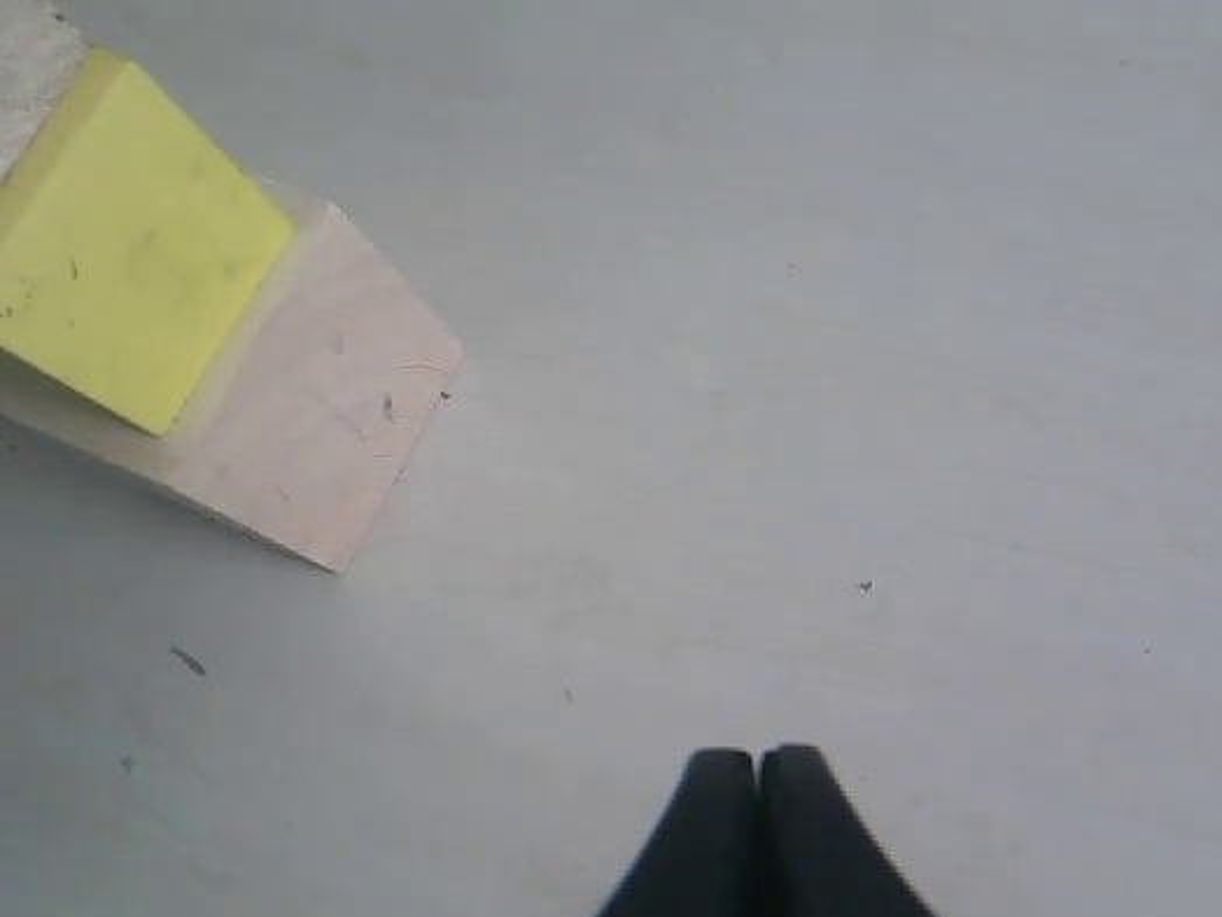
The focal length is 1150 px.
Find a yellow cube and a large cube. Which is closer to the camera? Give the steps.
Yellow cube: at (127, 234), depth ≈ 23.9 cm
Large cube: at (315, 432), depth ≈ 30.4 cm
Compare the depths: 23.9 < 30.4
Closer to the camera: yellow cube
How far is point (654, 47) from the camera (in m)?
0.378
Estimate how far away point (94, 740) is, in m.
0.336
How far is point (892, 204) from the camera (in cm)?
34.4
